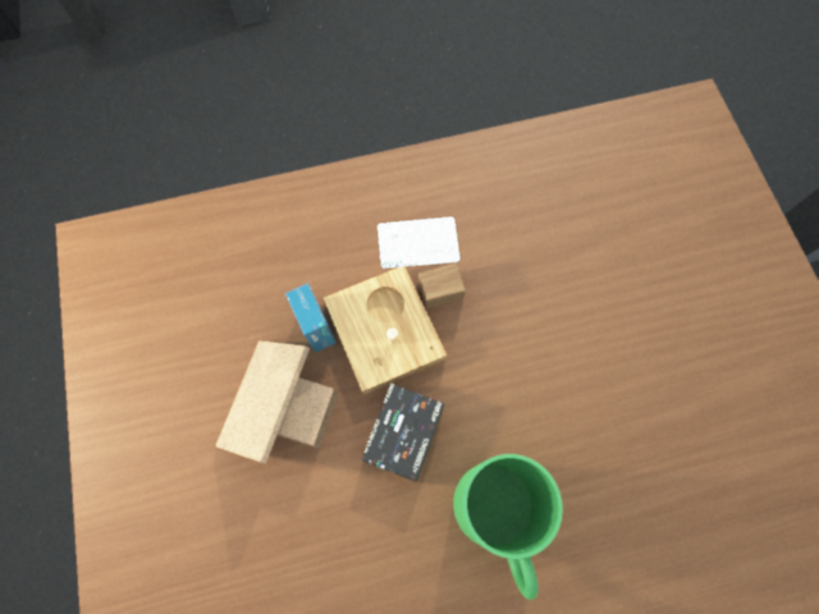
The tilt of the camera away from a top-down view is 19 degrees.
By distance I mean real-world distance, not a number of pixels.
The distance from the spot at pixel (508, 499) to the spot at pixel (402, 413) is 13 centimeters.
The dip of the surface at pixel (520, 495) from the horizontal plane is 1 degree.
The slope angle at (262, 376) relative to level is 37 degrees.
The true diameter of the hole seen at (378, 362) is 1 centimeter.
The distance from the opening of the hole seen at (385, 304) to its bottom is 1 centimeter.
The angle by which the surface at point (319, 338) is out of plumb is 0 degrees.
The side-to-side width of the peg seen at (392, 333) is 1 centimeter.
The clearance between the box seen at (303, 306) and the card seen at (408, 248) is 8 centimeters.
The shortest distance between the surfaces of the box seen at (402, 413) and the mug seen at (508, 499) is 4 centimeters.
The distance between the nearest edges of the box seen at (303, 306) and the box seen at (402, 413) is 8 centimeters.
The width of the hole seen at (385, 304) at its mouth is 4 centimeters.
